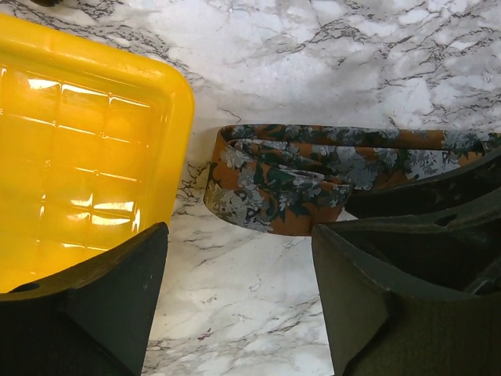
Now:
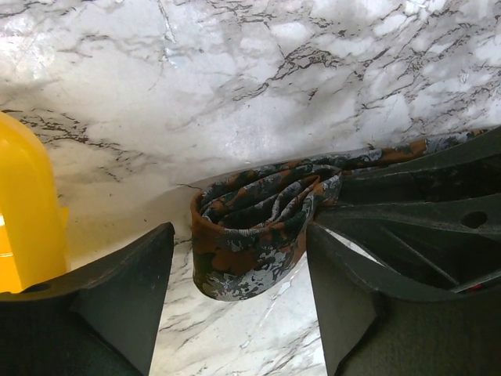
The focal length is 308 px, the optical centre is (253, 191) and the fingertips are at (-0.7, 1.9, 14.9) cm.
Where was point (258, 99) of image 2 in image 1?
[296, 55]
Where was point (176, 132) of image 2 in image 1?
[230, 67]
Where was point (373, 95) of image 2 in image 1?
[396, 74]
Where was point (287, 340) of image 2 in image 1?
[295, 300]
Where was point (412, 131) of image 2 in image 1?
[434, 116]
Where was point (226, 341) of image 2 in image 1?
[238, 276]
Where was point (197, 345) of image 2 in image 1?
[212, 269]
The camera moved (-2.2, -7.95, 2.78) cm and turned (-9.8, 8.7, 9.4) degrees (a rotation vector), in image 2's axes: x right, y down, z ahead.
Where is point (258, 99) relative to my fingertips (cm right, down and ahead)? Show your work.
Same point in image 1: (296, 55)
Lens distortion: small
Without the rotation = (296, 55) rotated by (9.8, -8.7, -9.4) degrees = (221, -15)
Parallax in y = -15 - 99 = -114 px
Pixels from centre = -15 - 191 = -206 px
Depth = (focal length * move down - pixels from centre * move ahead) / parallax = (308 * (-7.95) - (-206) * 2.78) / (-114) = (-2448.6 - (-572.68)) / (-114) = -1875.92 / (-114) = 16.5 cm
Right of the camera = (x - centre x) * depth / focal length = (258 - 253) * 16.5 / 308 = 0.3 cm
Down from the camera = (y - centre y) * depth / focal length = (99 - 191) * 16.5 / 308 = -4.9 cm
From the fingertips = (right, down, depth) - fingertips = (0.3, -4.9, 16.5) - (-0.7, 1.9, 14.9) = (1.0, -6.8, 1.6) cm
Between the fingers? no
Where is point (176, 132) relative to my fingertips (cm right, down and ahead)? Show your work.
Same point in image 1: (230, 67)
Lens distortion: small
Without the rotation = (230, 67) rotated by (9.8, -8.7, -9.4) degrees = (150, 6)
Parallax in y = 6 - 132 = -126 px
Pixels from centre = 6 - 191 = -185 px
Depth = (focal length * move down - pixels from centre * move ahead) / parallax = (308 * (-7.95) - (-185) * 2.78) / (-126) = (-2448.6 - (-514.3)) / (-126) = -1934.3 / (-126) = 15.4 cm
Right of the camera = (x - centre x) * depth / focal length = (176 - 253) * 15.4 / 308 = -3.8 cm
Down from the camera = (y - centre y) * depth / focal length = (132 - 191) * 15.4 / 308 = -3.0 cm
From the fingertips = (right, down, depth) - fingertips = (-3.8, -3.0, 15.4) - (-0.7, 1.9, 14.9) = (-3.1, -4.9, 0.5) cm
Between the fingers? no
